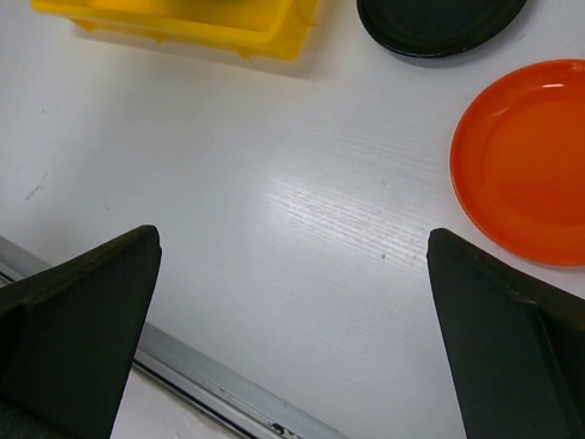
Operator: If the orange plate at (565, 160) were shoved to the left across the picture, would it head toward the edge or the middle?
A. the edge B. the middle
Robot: B. the middle
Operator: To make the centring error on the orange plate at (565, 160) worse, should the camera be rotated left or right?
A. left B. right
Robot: A. left
